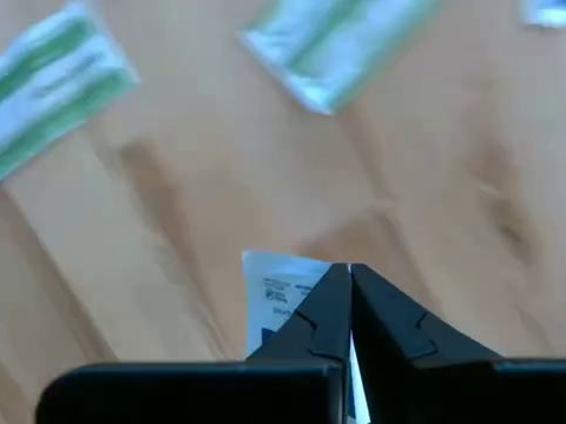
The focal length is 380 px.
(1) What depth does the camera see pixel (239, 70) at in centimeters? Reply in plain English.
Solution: The range from the camera to pixel (239, 70) is 14.8 cm.
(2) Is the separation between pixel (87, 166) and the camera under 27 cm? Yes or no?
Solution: Yes
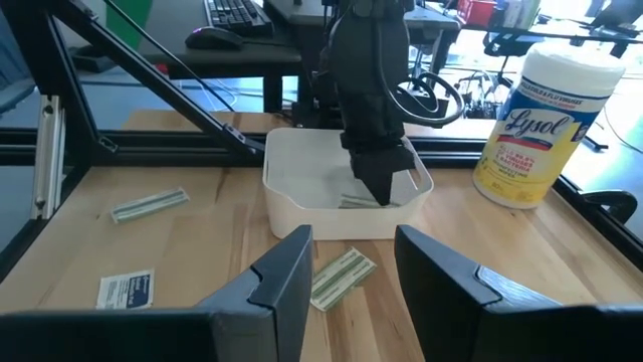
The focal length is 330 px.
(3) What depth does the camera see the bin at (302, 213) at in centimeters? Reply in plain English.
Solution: The range from the camera to the bin at (302, 213) is 35.6 cm.
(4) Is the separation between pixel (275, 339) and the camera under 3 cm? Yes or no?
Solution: No
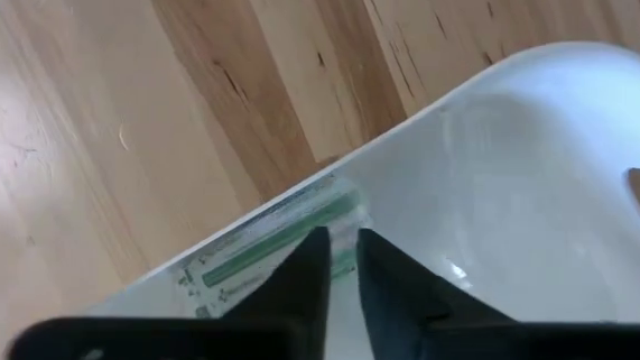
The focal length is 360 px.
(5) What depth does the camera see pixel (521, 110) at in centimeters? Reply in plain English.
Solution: The range from the camera to pixel (521, 110) is 14.0 cm.
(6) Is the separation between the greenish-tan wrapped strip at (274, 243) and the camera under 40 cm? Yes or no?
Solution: Yes
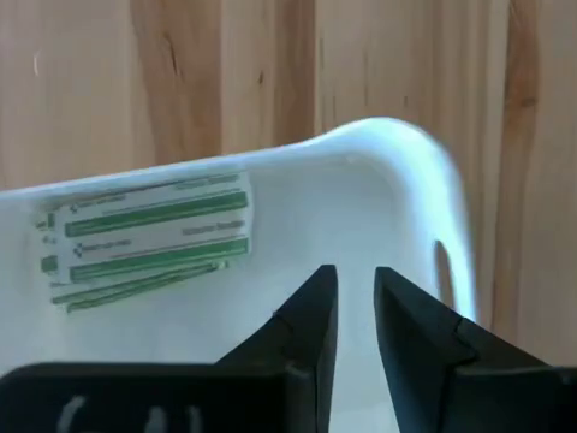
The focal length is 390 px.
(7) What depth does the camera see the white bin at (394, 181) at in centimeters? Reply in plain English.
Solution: The range from the camera to the white bin at (394, 181) is 18.0 cm.
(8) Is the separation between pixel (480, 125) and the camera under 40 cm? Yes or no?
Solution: Yes
